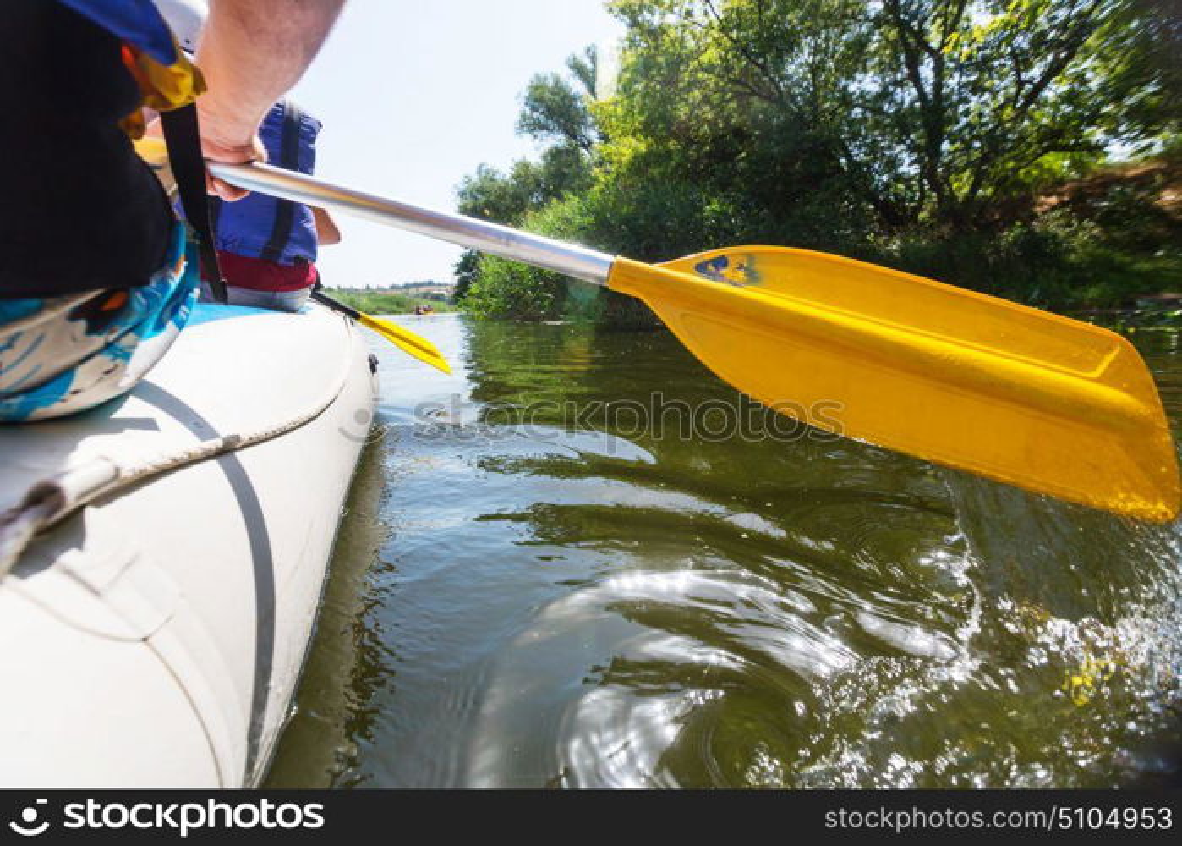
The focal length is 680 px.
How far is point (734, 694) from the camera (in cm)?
97.8
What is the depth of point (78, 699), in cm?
59.1
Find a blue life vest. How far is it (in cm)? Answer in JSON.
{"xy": [268, 212], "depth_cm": 182.6}
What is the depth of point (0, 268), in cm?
69.0
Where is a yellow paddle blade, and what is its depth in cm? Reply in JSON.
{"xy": [406, 342], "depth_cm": 240.2}
